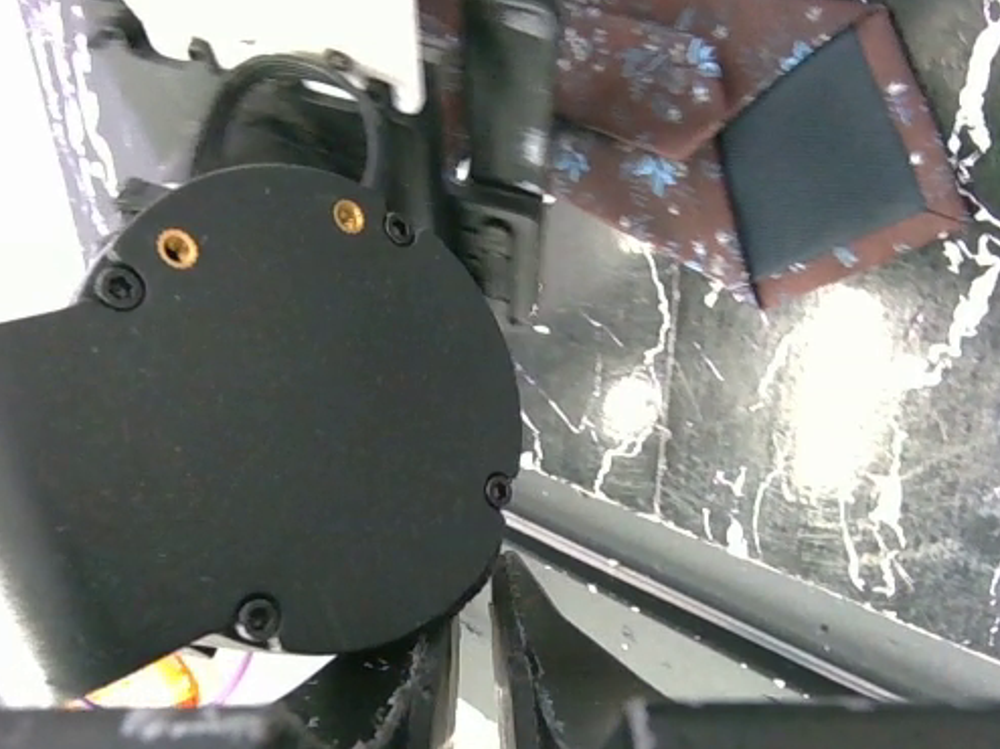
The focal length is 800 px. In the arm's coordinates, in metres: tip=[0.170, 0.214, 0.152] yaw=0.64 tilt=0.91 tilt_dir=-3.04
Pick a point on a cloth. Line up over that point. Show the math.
Cloth: pixel (745, 128)
Going straight down, the gripper lands at: (826, 384)
Offset right in the picture ≈ -0.034 m
Offset up in the picture ≈ 0.069 m
Picture right, in the arm's axes = (cos(yaw), sin(yaw)) = (cos(0.64), sin(0.64)) = (0.802, 0.597)
Picture up, in the arm's axes = (-sin(yaw), cos(yaw)) = (-0.597, 0.802)
Move = offset right × picture right + offset up × picture up = -0.034 × (0.802, 0.597) + 0.069 × (-0.597, 0.802) = (-0.068, 0.035) m
Goal = tip + move = (0.170, 0.214) + (-0.068, 0.035) = (0.102, 0.249) m
Distance to move = √((-0.068)² + 0.035²) = 0.076 m
Already lined up (within 0.02 m)? 0.076 ≥ 0.02, so no
